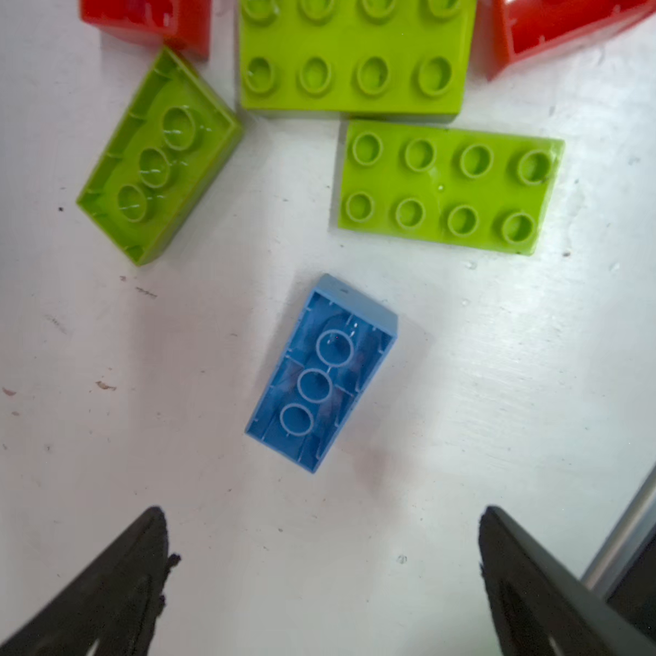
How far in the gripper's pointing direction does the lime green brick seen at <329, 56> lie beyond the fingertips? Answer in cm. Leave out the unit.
6.1
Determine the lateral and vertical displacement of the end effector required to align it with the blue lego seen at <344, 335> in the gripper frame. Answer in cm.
0.8 to the right, then 2.7 up
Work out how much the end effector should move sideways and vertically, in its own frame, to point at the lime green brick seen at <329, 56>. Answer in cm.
0.3 to the right, then 10.4 up
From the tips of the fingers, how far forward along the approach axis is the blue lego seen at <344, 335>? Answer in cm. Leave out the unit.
4.9
